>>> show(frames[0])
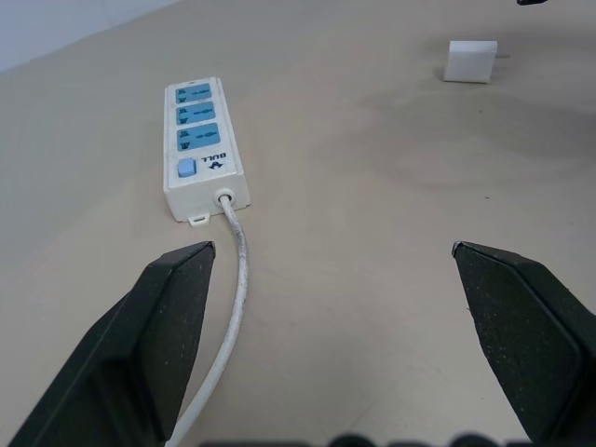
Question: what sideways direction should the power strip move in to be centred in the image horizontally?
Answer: right

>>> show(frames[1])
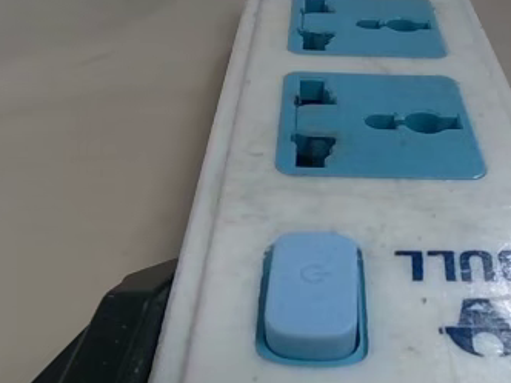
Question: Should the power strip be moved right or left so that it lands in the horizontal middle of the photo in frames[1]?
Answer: left

